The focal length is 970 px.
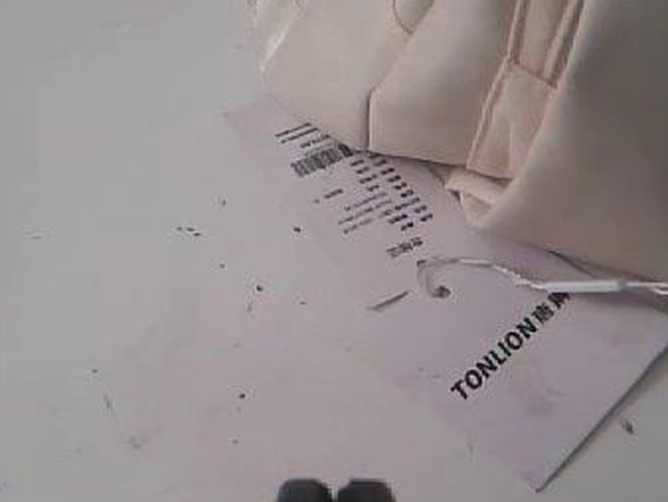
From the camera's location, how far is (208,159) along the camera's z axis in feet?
1.05

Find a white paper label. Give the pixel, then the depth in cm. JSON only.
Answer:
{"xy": [479, 307], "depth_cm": 26.5}

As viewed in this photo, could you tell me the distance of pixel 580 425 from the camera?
0.24m

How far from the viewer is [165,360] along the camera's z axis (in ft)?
0.85

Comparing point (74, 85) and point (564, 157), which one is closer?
point (564, 157)

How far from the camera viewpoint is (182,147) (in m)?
0.33

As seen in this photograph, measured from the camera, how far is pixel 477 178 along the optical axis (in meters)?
0.28

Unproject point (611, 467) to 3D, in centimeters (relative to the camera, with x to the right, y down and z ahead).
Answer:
(6.5, 5.1, 22.8)

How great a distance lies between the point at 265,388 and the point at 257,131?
110mm

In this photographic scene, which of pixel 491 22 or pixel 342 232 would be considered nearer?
pixel 491 22

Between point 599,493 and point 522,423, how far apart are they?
0.97 inches

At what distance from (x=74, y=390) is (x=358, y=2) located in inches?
5.17

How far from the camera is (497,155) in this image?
0.26 metres

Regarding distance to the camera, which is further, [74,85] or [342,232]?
[74,85]

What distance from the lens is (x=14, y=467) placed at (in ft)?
0.78

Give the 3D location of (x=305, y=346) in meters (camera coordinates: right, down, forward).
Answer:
(-0.008, 0.026, 0.259)

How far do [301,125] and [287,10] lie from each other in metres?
0.04

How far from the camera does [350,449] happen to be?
0.23m
